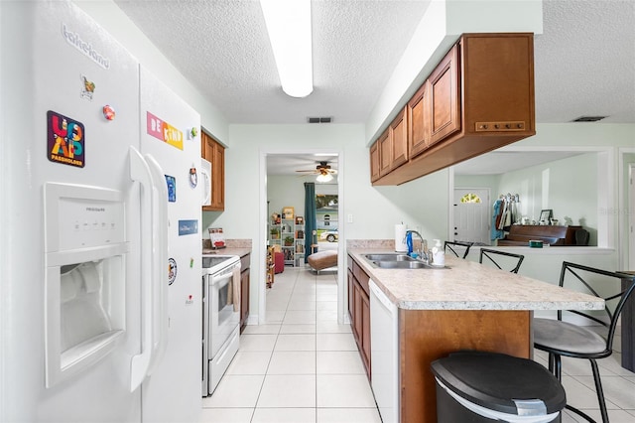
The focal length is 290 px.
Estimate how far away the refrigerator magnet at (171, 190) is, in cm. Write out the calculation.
Edge pixels: (170, 175), (173, 202)
Real size ≈ 11.7 cm
Size in pixels = √((173 − 170)² + (202 − 175)²) = 27 px
Distance from the camera = focal length × real size ÷ size in pixels = 290 × 11.7 ÷ 27 = 125.7 cm
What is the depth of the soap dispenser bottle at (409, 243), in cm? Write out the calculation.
Edge pixels: (408, 231), (410, 256)
Real size ≈ 26.2 cm
Size in pixels = √((410 − 408)² + (256 − 231)²) = 25 px
Distance from the camera = focal length × real size ÷ size in pixels = 290 × 26.2 ÷ 25 = 303.9 cm
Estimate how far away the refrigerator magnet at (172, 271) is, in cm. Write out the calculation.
Edge pixels: (172, 257), (172, 284)
Real size ≈ 11.4 cm
Size in pixels = 284 − 257 = 27 px
Distance from the camera = focal length × real size ÷ size in pixels = 290 × 11.4 ÷ 27 = 122.4 cm
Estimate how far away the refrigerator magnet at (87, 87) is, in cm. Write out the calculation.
Edge pixels: (86, 76), (85, 98)
Real size ≈ 5.7 cm
Size in pixels = √((86 − 85)² + (98 − 76)²) = 22 px
Distance from the camera = focal length × real size ÷ size in pixels = 290 × 5.7 ÷ 22 = 75.1 cm
